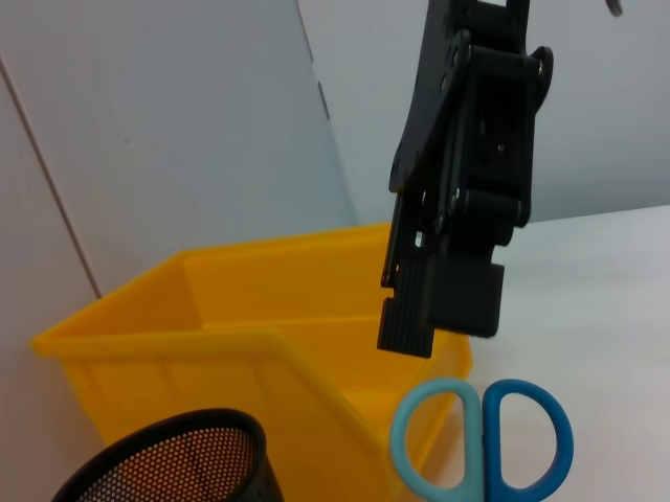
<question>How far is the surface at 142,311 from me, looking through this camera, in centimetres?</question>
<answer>44.2 cm</answer>
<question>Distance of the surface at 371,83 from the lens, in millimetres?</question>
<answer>753 mm</answer>
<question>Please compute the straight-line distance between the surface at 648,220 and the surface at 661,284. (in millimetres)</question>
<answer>147 mm</answer>
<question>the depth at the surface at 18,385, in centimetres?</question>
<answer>39.6 cm</answer>
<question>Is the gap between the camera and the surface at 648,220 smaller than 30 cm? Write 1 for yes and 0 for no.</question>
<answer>0</answer>
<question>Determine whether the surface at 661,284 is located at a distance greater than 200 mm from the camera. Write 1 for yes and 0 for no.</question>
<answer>1</answer>
